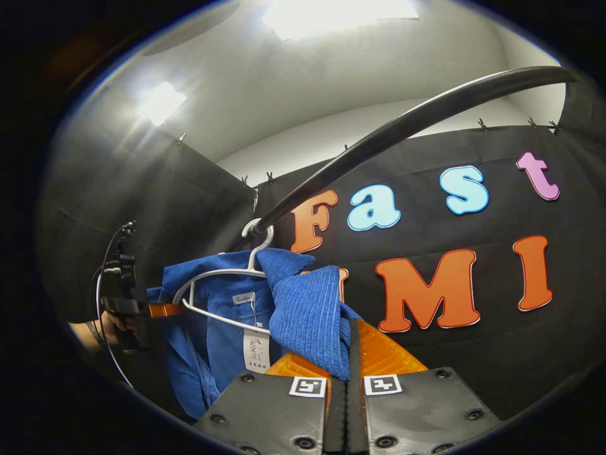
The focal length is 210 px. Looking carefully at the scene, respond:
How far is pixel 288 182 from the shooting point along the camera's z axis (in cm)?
130.6

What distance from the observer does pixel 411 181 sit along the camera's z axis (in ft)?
2.625

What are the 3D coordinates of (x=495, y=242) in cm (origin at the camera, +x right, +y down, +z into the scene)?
(67.6, 5.9, 48.5)

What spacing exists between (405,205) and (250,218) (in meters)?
0.964

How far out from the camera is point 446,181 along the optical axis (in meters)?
0.692

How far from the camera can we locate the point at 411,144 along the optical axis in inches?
35.04

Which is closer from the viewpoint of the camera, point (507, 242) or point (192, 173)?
point (507, 242)

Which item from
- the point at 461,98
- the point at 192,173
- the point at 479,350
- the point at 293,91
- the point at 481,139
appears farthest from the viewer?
the point at 293,91

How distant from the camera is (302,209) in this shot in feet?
3.707

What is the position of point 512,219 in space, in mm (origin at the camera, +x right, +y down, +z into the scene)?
(773, -41, 457)

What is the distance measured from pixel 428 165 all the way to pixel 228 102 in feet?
6.120

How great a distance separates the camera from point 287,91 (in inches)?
57.49

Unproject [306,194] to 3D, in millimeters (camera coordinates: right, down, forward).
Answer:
(3, -39, 211)

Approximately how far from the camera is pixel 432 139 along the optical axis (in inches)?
32.27

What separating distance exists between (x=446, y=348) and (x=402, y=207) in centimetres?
67.8

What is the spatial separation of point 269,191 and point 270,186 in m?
0.055

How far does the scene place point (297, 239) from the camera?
106.0 cm

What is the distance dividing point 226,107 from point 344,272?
6.553ft

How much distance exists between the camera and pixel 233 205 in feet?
4.128

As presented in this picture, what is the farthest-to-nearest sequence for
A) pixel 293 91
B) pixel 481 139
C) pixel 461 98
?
pixel 293 91 → pixel 481 139 → pixel 461 98

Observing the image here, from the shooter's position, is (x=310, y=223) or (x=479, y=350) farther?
(x=310, y=223)

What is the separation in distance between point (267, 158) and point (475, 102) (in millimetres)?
1889
